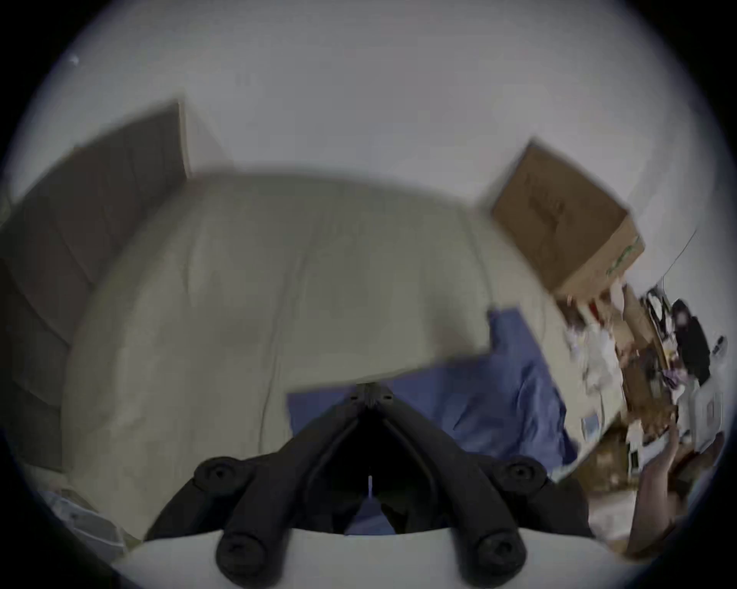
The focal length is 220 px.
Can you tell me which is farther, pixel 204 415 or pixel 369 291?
pixel 369 291

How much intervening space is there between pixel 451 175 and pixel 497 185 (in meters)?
0.282

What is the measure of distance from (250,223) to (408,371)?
0.475 m

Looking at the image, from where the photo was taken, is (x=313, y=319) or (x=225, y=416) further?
(x=313, y=319)

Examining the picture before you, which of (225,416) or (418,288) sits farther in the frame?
(418,288)

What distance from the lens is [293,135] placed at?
664 millimetres

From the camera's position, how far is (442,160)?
0.808 meters

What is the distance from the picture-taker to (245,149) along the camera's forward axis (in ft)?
2.175

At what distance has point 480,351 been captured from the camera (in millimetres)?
417

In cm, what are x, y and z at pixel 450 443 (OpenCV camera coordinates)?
(2.8, 5.1, 6.1)

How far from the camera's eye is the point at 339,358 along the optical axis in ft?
1.100

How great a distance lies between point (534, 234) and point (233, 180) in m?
1.196

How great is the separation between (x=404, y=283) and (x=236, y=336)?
34.4 centimetres

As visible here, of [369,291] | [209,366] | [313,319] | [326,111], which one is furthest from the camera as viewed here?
[326,111]

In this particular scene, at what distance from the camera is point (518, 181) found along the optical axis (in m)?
0.822

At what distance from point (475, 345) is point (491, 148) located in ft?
2.955

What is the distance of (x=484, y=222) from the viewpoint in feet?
2.663

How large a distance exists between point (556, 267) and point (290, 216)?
959 mm

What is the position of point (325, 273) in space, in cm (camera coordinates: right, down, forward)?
(-8.5, -4.3, 42.6)

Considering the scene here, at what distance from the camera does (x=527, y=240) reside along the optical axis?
2.624 ft

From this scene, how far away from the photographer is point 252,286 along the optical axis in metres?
0.366

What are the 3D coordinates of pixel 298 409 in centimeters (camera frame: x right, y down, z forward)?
(-10.0, 16.2, 27.3)

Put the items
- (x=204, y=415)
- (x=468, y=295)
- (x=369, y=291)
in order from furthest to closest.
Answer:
(x=468, y=295) > (x=369, y=291) > (x=204, y=415)
